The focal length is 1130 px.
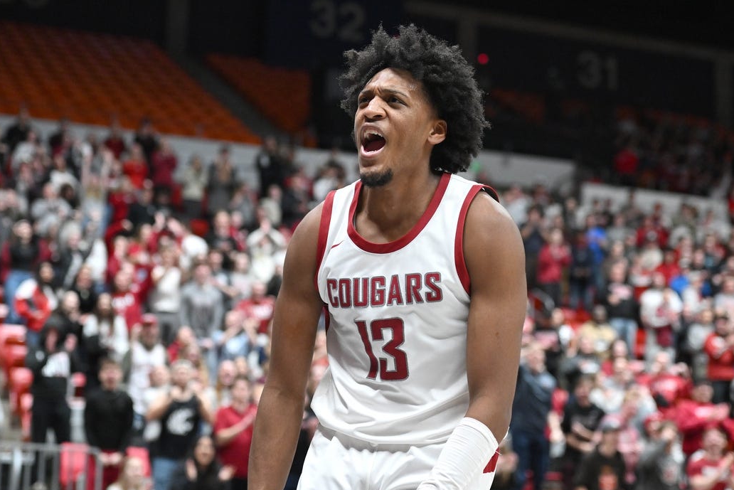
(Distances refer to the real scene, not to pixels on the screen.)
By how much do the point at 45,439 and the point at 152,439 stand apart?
1001 mm

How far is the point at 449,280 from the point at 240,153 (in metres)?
16.8

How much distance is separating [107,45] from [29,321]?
13270 mm

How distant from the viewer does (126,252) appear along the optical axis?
1306cm

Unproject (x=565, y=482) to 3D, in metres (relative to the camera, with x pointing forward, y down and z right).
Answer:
(11.33, 2.37, 1.98)

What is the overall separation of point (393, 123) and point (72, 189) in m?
11.1

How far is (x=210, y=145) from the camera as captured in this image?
774 inches

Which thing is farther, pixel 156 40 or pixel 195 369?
pixel 156 40

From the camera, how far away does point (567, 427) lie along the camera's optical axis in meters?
11.6

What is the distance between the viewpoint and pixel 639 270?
17.2 metres

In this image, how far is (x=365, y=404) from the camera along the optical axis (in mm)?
3524

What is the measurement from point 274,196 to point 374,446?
1307 centimetres

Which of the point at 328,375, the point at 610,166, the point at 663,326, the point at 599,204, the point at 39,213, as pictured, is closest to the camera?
the point at 328,375

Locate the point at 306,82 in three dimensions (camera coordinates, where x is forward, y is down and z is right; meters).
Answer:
(26.13, -3.76, -1.39)

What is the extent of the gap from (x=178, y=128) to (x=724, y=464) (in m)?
12.5

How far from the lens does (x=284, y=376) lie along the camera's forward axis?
3715 mm

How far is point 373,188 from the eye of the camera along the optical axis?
3617mm

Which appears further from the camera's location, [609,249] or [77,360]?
[609,249]

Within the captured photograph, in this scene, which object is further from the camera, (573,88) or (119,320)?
(573,88)

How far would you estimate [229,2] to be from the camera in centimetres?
2494

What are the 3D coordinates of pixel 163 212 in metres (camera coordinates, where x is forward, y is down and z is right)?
(14.65, -0.41, -2.63)

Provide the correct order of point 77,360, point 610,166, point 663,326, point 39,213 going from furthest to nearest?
point 610,166 > point 663,326 > point 39,213 > point 77,360

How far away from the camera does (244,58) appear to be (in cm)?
2562
